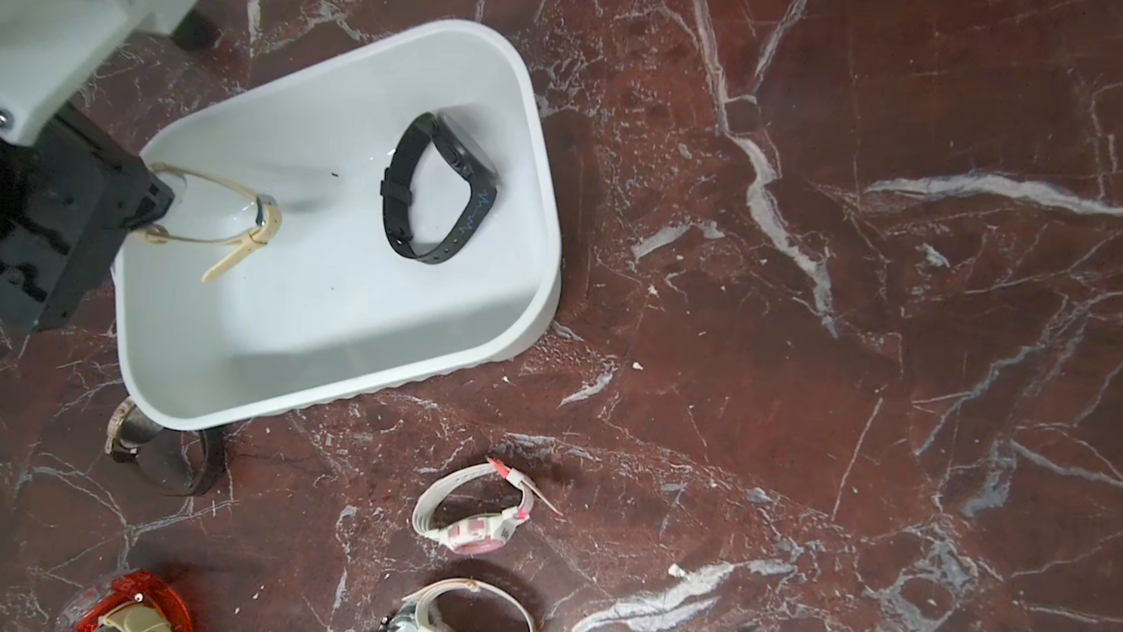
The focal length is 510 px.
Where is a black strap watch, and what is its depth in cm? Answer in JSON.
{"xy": [428, 133], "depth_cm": 29.4}
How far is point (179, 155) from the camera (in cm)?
29.4
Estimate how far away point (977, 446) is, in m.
0.239
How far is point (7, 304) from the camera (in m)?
0.187
